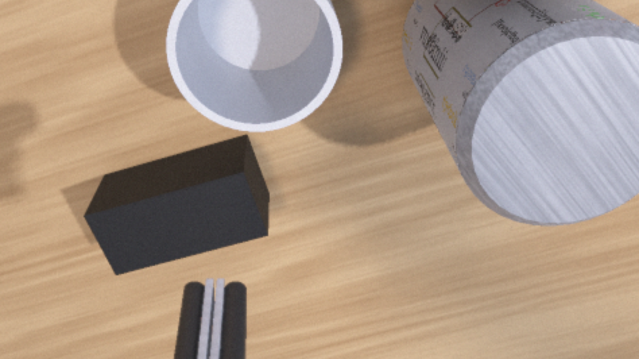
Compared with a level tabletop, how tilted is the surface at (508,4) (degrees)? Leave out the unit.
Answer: 90
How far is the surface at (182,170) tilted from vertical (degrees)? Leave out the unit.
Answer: 0
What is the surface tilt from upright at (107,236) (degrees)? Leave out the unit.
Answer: 90
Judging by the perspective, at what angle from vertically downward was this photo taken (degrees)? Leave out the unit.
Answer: 30
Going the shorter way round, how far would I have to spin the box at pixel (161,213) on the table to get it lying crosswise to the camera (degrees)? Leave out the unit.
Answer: 16
